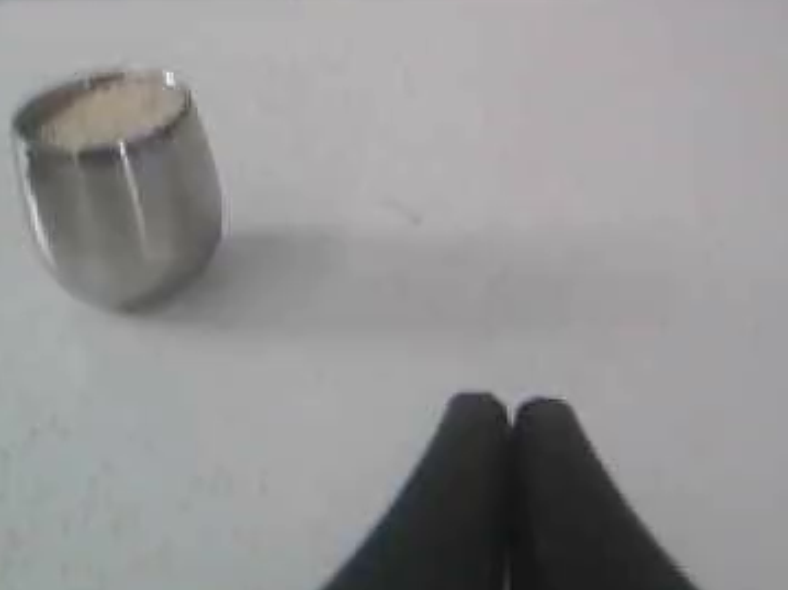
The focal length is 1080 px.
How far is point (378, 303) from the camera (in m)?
0.441
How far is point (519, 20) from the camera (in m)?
0.686
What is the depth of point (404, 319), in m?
0.432
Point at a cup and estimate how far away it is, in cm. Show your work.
Location: (121, 189)
Edges: (28, 214), (214, 163)
Size in the image = √((214 − 28)² + (214 − 163)²) = 193 px
Real size ≈ 7.3 cm
Distance from the camera = focal length × real size / size in the image = 1080 × 7.3 / 193 = 40.8 cm
